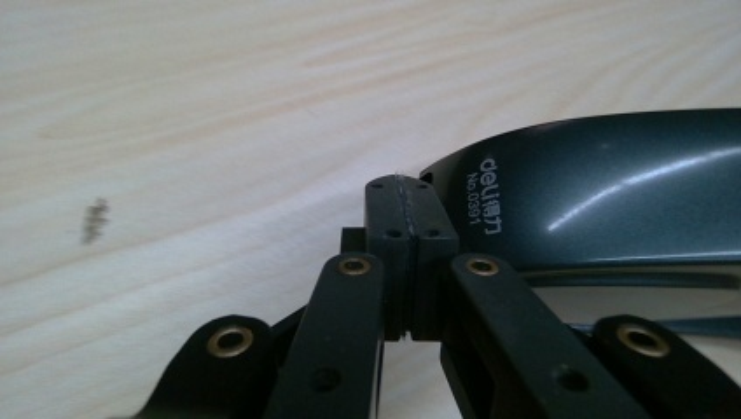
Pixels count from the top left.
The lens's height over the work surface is 12 centimetres.
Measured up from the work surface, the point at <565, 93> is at 0 centimetres.
